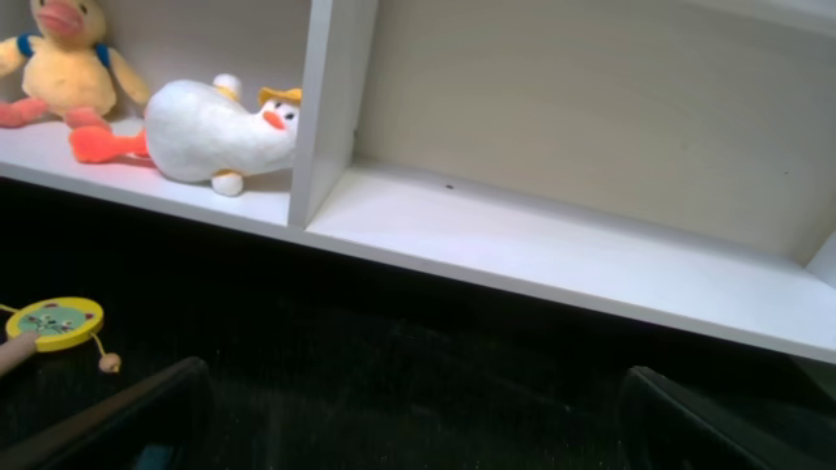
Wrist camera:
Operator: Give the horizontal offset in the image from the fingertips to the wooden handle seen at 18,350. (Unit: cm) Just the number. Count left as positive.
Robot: 24
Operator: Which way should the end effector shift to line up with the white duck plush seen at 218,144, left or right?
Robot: left
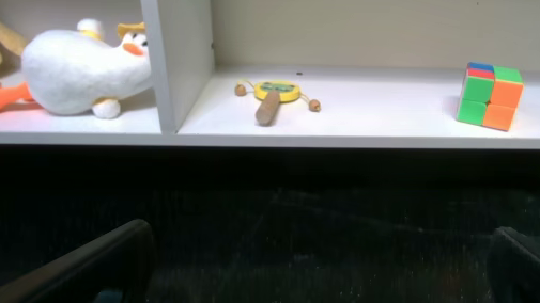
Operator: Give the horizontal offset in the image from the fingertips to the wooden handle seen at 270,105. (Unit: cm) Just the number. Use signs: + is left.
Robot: 6
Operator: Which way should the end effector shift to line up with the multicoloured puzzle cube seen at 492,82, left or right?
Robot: right
